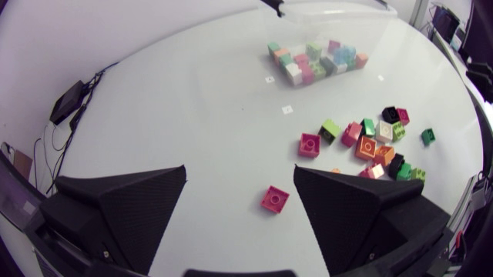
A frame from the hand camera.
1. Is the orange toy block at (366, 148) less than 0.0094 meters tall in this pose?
No
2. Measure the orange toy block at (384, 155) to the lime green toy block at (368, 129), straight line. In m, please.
0.054
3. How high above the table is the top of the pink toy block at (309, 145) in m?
0.023
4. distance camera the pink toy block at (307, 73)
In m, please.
0.306
